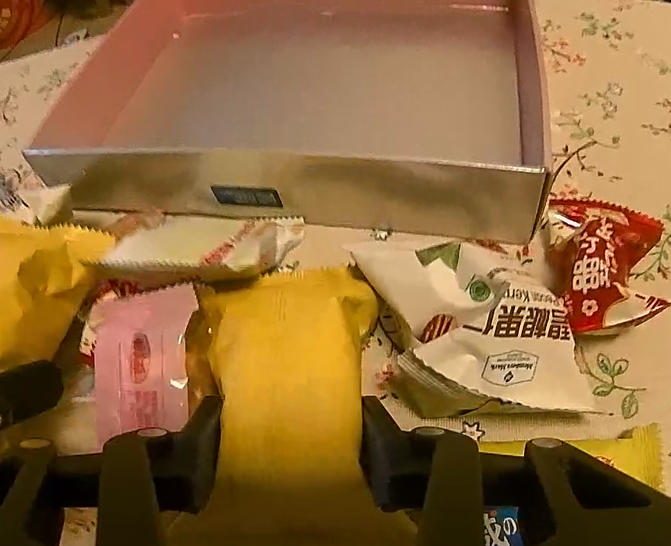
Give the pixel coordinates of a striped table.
no striped table visible
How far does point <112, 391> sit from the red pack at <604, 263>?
about 17.5 centimetres
